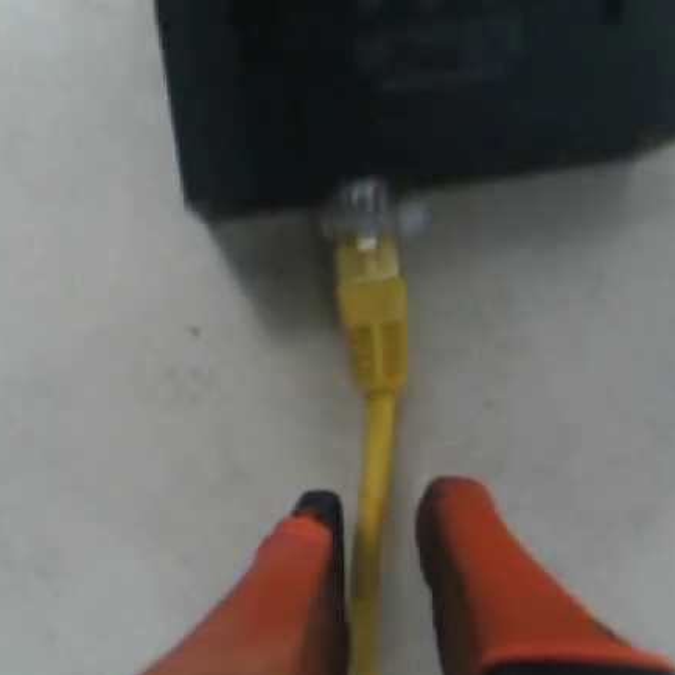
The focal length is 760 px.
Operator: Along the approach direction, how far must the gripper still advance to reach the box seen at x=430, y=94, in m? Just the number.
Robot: 0.026
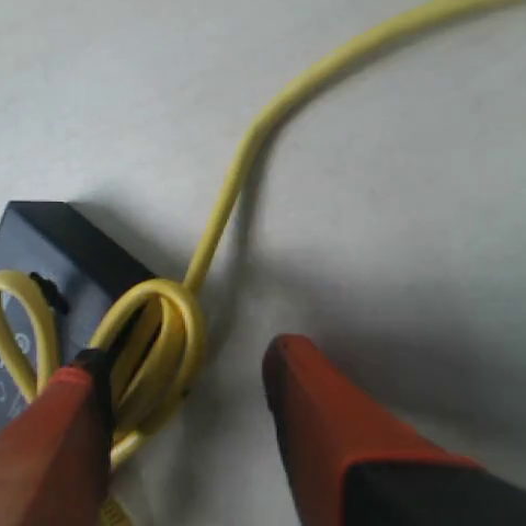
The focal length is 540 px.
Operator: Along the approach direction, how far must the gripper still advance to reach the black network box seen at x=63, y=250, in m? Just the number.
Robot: 0.037
